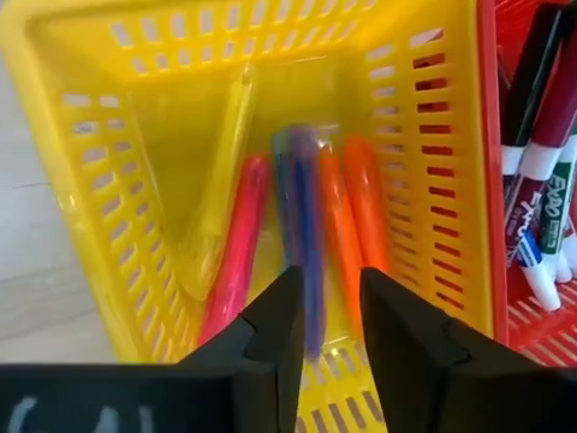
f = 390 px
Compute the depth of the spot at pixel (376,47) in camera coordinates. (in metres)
0.137 m
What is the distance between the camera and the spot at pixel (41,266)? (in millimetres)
143 mm
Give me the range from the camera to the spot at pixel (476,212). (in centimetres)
11.7 cm
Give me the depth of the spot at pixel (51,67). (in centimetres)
8.6 cm
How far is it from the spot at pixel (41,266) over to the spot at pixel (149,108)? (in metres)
0.070 m
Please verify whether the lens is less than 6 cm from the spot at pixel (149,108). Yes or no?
no
